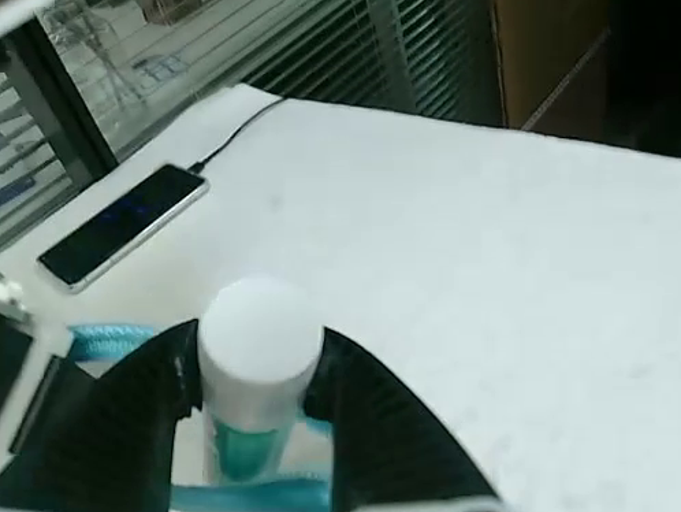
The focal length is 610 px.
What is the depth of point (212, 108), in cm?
69.7
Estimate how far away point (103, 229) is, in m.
0.576
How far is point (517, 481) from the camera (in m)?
0.302
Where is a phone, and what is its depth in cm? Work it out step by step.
Pixel: (123, 227)
Opposite edges: (53, 277), (194, 174)
Size in pixels = sqrt((194 - 53)**2 + (277 - 174)**2) = 175 px
True size ~ 16.0 cm
Depth = focal length * true size / size in pixels = 610 * 16.0 / 175 = 55.8 cm
